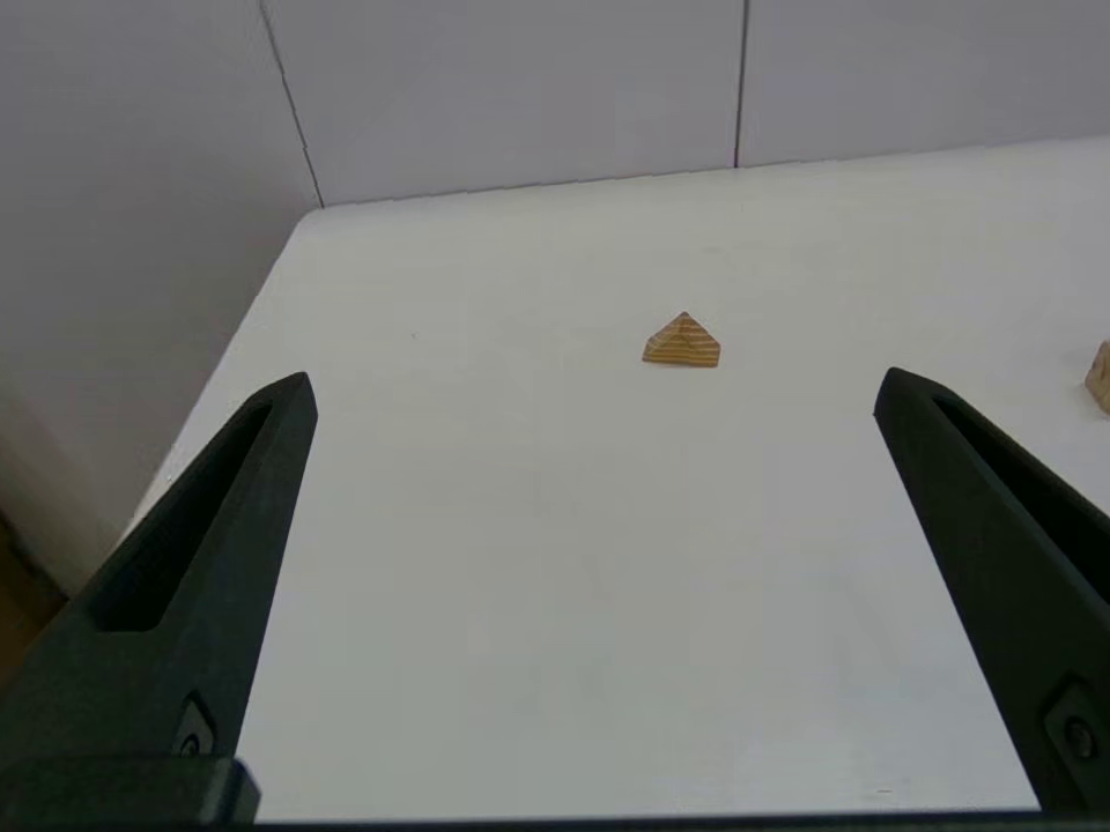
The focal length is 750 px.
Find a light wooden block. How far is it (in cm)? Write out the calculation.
Location: (682, 344)
Edges: (654, 336), (716, 341)
Size in the image = sqrt((716 - 654)^2 + (341 - 336)^2) = 62 px
Real size ≈ 4.0 cm
Depth = focal length * real size / size in the image = 750 * 4.0 / 62 = 48.4 cm
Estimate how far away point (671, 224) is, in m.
0.624
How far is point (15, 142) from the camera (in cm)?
67.4
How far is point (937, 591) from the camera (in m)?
0.335
